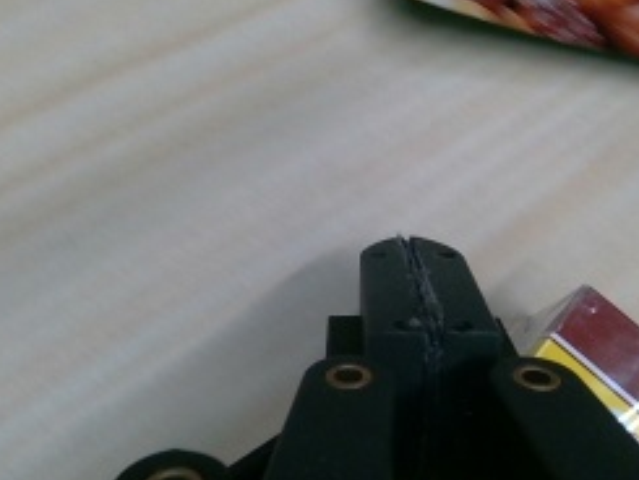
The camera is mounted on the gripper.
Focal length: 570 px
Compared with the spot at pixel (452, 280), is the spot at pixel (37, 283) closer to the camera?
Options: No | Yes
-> No
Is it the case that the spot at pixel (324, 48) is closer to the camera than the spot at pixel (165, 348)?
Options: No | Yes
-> No
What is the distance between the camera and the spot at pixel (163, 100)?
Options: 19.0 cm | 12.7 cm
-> 12.7 cm
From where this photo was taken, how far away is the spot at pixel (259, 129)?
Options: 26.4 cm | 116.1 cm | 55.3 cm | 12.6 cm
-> 12.6 cm
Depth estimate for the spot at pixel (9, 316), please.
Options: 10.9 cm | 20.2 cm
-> 10.9 cm
